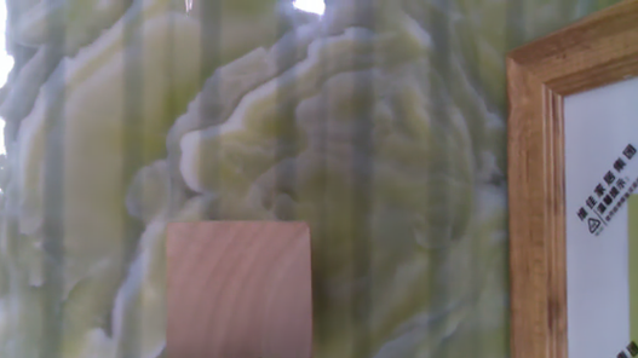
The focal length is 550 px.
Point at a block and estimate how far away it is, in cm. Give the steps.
Pixel: (236, 260)
Edges: (167, 292), (311, 292)
Size in the image = 311 - 167 = 144 px
Actual size ~ 4.6 cm
Distance from the camera = focal length * actual size / size in the image = 550 * 4.6 / 144 = 17.6 cm
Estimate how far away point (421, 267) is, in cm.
28.7
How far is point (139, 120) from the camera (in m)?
0.284
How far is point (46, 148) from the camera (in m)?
0.283
